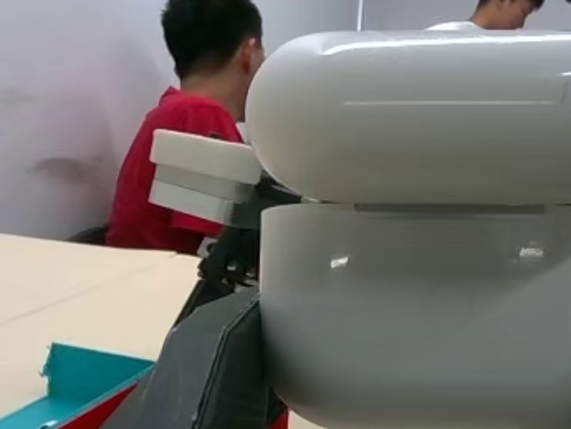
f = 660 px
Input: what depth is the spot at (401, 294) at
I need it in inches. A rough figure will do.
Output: Maybe 3 inches.
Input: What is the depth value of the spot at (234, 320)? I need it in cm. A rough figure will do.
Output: 9 centimeters.
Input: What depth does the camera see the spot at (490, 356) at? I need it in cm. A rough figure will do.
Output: Its depth is about 8 centimeters.
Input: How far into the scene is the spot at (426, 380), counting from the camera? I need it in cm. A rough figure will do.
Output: That's 8 centimeters.
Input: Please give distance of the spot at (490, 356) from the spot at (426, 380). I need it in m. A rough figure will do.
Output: Roughly 0.01 meters.
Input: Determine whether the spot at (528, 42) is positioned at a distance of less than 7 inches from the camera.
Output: yes
